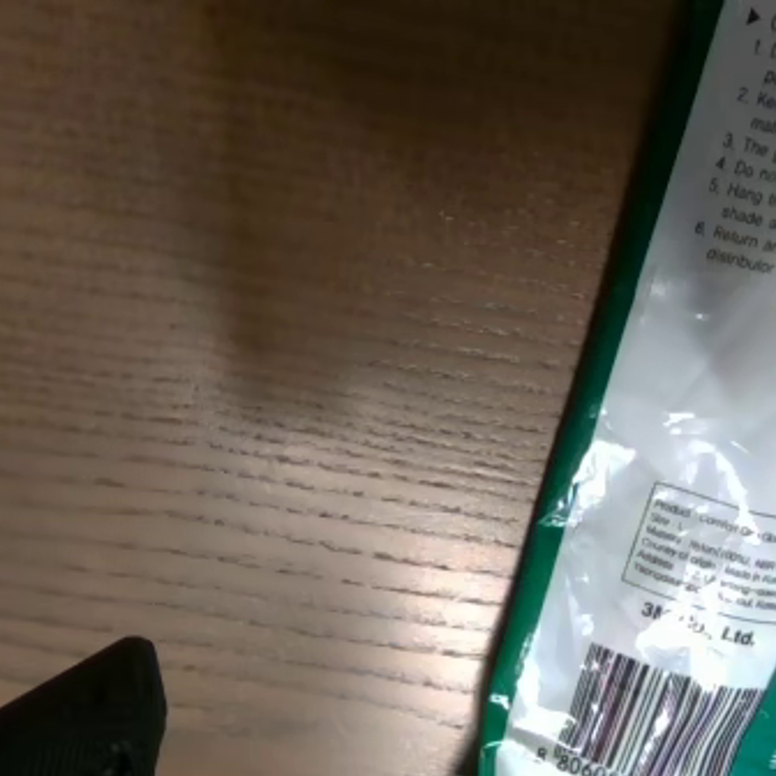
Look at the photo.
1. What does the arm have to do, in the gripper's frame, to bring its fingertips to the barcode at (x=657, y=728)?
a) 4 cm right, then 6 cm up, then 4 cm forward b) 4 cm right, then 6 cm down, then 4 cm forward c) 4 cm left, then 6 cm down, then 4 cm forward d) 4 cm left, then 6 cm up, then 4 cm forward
b)
